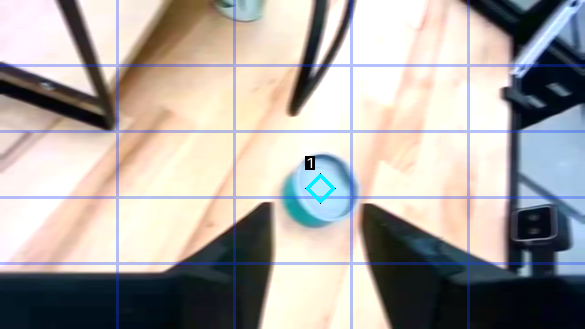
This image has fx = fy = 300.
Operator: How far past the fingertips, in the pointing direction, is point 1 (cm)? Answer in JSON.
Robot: {"value_cm": 15.2}
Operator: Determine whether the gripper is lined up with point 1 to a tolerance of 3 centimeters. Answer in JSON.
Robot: {"value": false}
